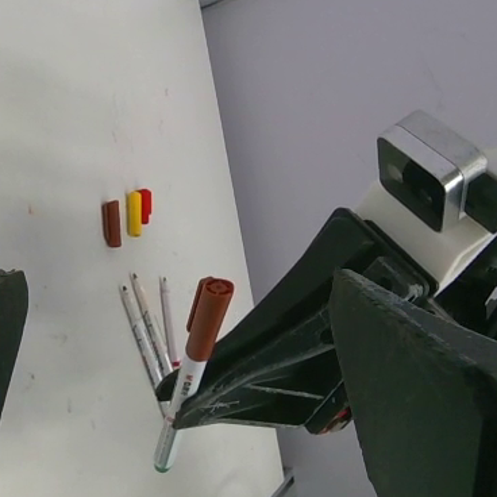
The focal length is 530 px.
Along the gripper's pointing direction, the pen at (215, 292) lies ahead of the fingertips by 22 mm.
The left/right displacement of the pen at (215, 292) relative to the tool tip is 15 mm to the right.
